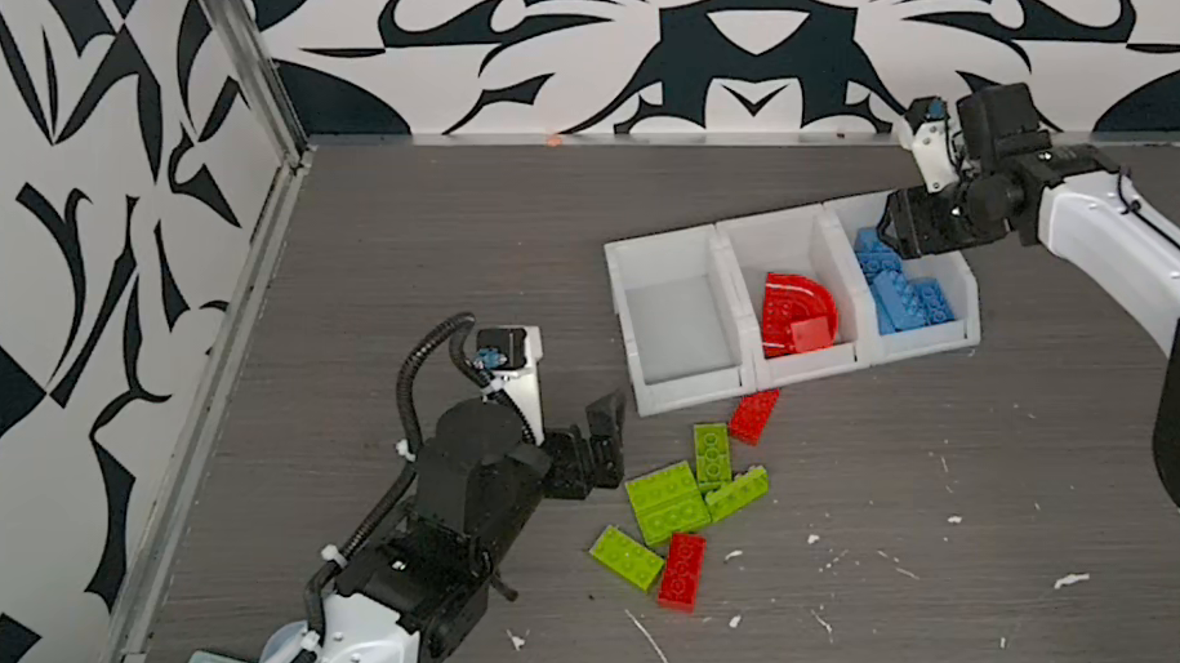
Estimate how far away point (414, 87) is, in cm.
122.4
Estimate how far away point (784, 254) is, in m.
1.065
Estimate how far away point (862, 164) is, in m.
1.261
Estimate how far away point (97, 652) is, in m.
0.889
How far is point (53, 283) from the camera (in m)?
0.863
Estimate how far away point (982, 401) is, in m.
1.012
